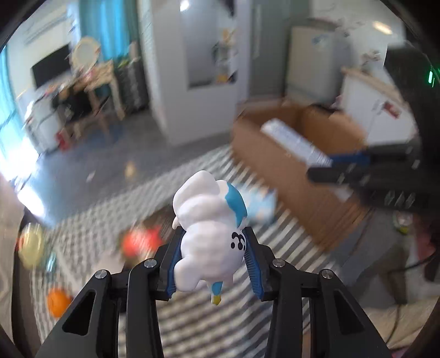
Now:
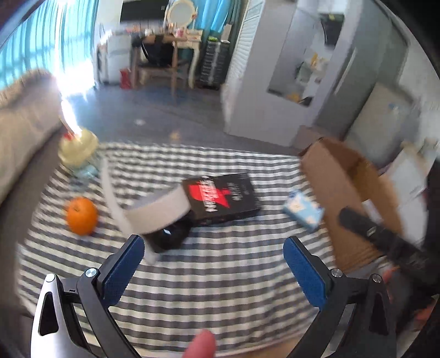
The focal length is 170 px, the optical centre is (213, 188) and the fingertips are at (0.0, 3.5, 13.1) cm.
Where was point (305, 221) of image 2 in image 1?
[258, 217]
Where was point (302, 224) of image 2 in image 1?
[255, 221]
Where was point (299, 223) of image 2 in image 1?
[251, 221]
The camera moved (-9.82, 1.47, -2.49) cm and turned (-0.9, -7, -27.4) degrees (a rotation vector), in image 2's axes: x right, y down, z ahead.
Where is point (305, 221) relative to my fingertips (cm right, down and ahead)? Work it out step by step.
Same point in image 1: (258, 217)
Lens distortion: too large to triangulate
Estimated depth ≈ 26.5 cm
Right of the camera ≈ 16.4 cm
Down from the camera ≈ 6.0 cm
From the fingertips = (right, down, depth) - fingertips = (16.4, 6.0, 26.5) - (0.0, 3.5, 13.1) = (16.4, 2.5, 13.4) cm
Between the fingers? no
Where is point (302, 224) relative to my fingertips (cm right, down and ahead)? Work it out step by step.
Same point in image 1: (255, 221)
Lens distortion: too large to triangulate
Estimated depth ≈ 27.6 cm
Right of the camera ≈ 16.3 cm
Down from the camera ≈ 6.7 cm
From the fingertips = (right, down, depth) - fingertips = (16.3, 6.7, 27.6) - (0.0, 3.5, 13.1) = (16.3, 3.2, 14.5) cm
Between the fingers? no
